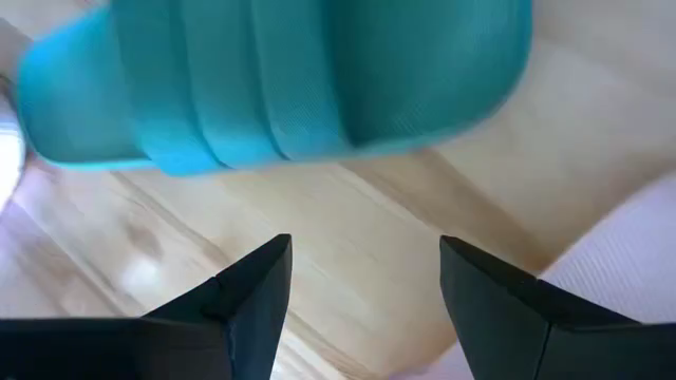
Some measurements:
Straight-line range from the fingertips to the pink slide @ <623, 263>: 0.091 m.
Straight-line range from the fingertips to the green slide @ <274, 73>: 0.068 m.
